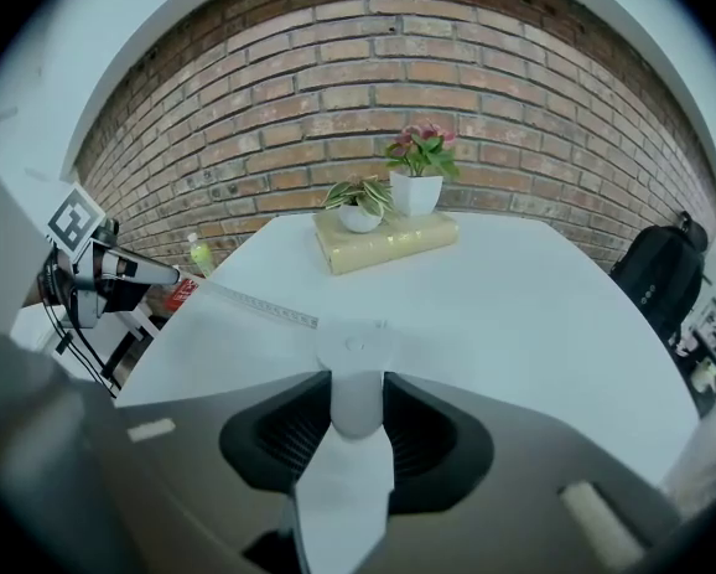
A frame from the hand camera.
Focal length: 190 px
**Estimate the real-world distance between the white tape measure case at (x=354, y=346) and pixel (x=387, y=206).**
~171mm.

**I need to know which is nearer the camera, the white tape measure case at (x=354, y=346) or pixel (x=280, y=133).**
The white tape measure case at (x=354, y=346).

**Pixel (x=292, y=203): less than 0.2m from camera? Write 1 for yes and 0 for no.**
0

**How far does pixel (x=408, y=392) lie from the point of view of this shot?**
~81mm.

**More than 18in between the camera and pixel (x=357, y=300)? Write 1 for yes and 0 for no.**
0

